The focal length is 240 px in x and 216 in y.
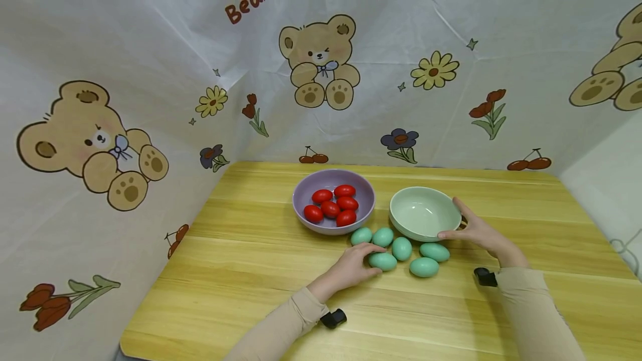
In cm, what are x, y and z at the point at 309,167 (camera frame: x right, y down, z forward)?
(-3.0, -4.9, 78.6)

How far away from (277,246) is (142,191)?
31.5 centimetres

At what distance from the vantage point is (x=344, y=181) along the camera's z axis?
645 mm

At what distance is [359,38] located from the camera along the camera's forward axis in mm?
495

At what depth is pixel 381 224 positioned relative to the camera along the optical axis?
595 millimetres

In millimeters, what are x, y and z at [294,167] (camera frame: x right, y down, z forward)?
(-78, -47, 786)

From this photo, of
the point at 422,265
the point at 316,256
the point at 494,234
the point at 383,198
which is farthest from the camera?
the point at 383,198

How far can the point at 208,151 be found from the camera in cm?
67.9

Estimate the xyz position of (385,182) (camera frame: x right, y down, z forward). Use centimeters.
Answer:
(19.8, 0.5, 68.8)

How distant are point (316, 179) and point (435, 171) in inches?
14.40

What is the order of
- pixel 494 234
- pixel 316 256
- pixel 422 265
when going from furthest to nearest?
pixel 316 256, pixel 422 265, pixel 494 234

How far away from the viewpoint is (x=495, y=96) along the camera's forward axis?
1.744 feet

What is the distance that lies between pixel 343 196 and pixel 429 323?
344 millimetres

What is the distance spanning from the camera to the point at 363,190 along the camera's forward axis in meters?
0.617

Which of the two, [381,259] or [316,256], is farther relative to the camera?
[316,256]

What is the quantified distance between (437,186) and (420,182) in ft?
0.144

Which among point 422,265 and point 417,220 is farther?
point 417,220

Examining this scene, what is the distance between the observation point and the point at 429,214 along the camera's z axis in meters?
0.558

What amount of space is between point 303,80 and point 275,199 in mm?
362

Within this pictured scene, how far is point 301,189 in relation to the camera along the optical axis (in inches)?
24.14

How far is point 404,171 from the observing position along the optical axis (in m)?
0.716

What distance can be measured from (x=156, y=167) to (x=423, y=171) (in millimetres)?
691

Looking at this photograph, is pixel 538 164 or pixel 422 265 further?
pixel 538 164
